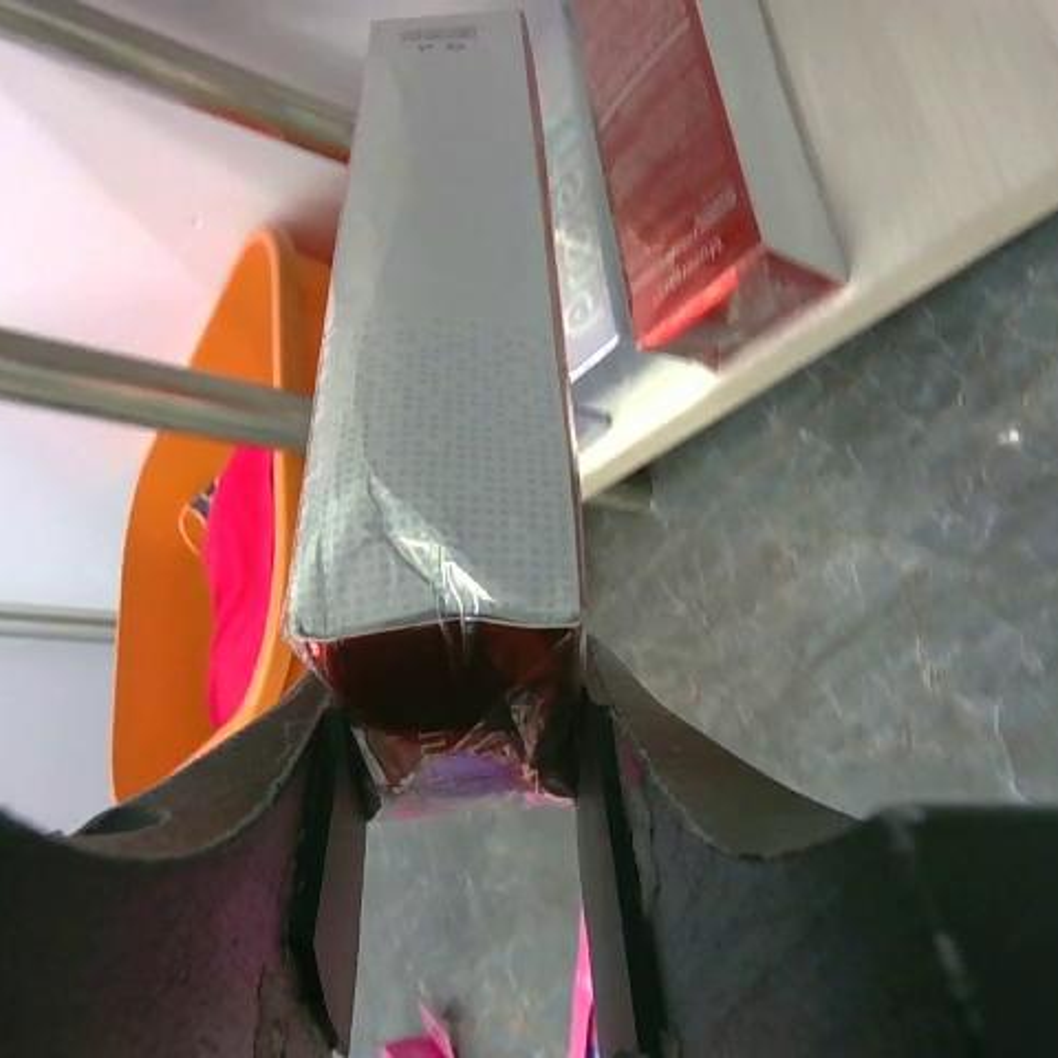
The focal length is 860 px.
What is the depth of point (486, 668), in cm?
10.9
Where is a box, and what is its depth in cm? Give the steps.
Location: (728, 247)
Opposite edges: (609, 189), (806, 151)
Apparent size = √((806 − 609)² + (189 − 151)²) = 201 px
Actual size ≈ 6.4 cm
Distance = focal length × actual size ÷ apparent size = 860 × 6.4 ÷ 201 = 27.4 cm
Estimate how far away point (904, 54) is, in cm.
25.1
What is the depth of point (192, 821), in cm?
7.3
